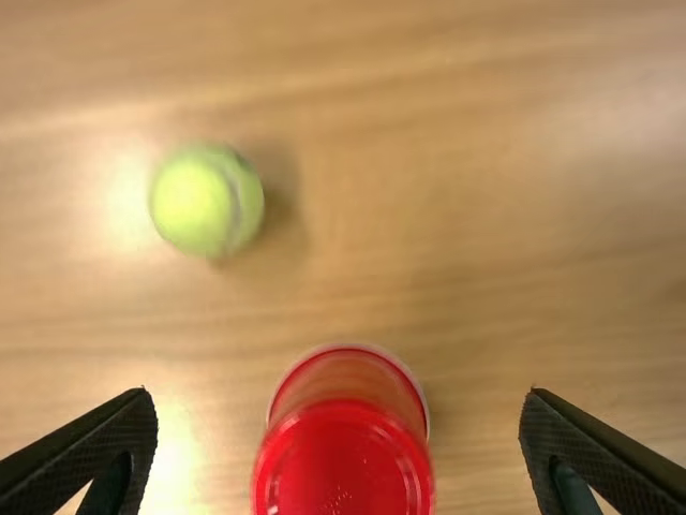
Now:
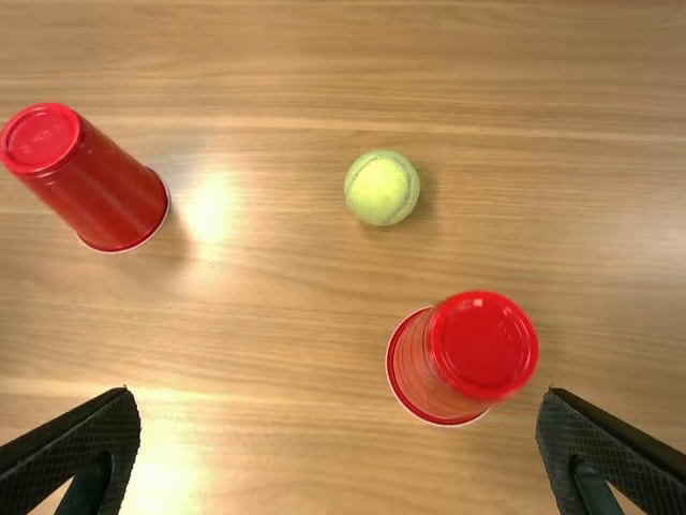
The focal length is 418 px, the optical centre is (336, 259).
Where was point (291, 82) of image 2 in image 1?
[70, 54]
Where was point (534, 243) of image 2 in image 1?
[444, 226]
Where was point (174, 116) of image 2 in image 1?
out of view
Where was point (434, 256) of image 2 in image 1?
[311, 277]
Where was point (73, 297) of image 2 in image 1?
out of view
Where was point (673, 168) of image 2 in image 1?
[614, 79]
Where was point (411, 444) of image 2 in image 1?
out of view
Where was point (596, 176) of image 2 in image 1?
[515, 111]
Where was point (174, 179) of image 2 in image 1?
out of view
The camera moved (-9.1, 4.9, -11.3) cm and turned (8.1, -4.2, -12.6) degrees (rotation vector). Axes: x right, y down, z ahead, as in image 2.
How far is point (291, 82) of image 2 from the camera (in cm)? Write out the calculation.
Same point in image 1: (70, 54)
Lens distortion: small
Without the rotation = (70, 54) rotated by (-8.1, 4.2, 12.6) degrees = (165, 85)
Shift in x = 165 − 291 = -126 px
Pixels from centre = 165 − 336 = -171 px
Depth = (focal length × move right − pixels from centre × move ahead) ÷ shift = (418 × (-9.1) − (-171) × (-11.3)) ÷ (-126) = (-3803.8 − 1932.3) ÷ (-126) = -5736.1 ÷ (-126) = 45.5 cm
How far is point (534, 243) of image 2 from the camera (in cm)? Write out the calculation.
Same point in image 1: (444, 226)
Lens distortion: small
Without the rotation = (444, 226) rotated by (-8.1, 4.2, 12.6) degrees = (476, 313)
Shift in y = 313 − 243 = 70 px
Pixels from centre = 313 − 259 = 54 px
Depth = (focal length × move down − pixels from centre × move ahead) ÷ shift = (418 × 4.9 − 54 × (-11.3)) ÷ 70 = (2048.2 − (-610.2)) ÷ 70 = 2658.4 ÷ 70 = 38.0 cm
